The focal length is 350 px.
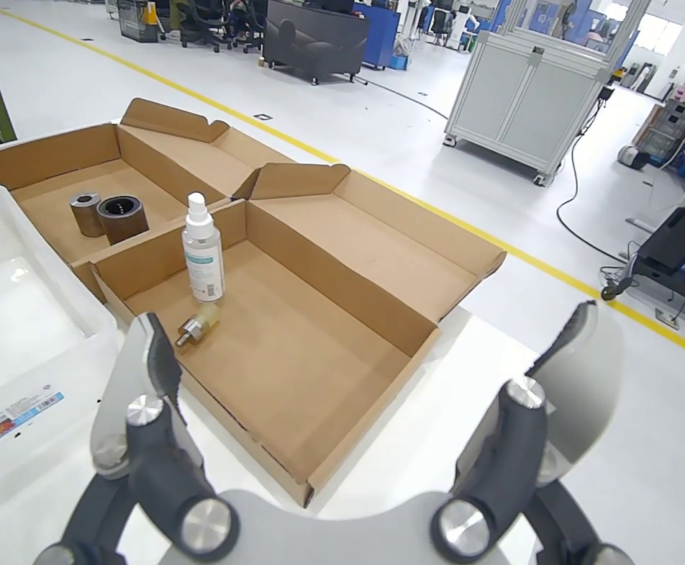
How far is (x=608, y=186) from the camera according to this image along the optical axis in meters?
2.726

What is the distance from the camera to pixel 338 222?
1.745ft

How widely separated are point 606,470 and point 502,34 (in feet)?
8.139

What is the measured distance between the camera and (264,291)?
0.461 meters

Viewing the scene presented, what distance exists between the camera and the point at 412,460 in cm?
33.1

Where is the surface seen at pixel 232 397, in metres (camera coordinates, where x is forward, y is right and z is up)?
(0.346, -0.113, -0.116)

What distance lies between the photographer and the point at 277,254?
50.1 centimetres

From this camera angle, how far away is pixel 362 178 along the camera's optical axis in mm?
636

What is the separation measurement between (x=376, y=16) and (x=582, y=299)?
142.53 inches

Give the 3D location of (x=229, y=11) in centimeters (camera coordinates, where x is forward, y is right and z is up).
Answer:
(366.2, -123.2, 294.1)

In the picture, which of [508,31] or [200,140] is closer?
[200,140]

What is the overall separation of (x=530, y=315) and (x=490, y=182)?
1.247 m

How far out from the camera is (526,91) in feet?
6.994

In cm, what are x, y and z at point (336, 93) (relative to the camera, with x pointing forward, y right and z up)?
(317.9, -7.2, 175.6)

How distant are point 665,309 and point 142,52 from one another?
440.0 centimetres

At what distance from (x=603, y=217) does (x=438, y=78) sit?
309.4cm

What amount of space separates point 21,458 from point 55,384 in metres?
0.082

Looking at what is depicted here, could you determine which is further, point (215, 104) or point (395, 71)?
point (395, 71)

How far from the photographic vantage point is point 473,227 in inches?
73.05

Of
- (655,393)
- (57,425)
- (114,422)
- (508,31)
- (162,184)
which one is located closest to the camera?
(114,422)

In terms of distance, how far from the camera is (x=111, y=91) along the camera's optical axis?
231.2cm

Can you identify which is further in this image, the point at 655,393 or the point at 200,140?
the point at 655,393

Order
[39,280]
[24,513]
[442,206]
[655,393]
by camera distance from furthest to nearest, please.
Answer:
[442,206], [655,393], [39,280], [24,513]
